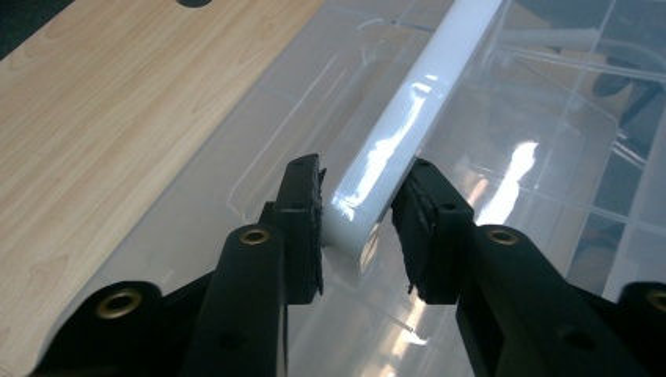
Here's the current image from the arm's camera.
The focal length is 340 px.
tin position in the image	no tin visible
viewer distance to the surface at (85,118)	33.3 cm
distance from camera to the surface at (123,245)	30.5 cm
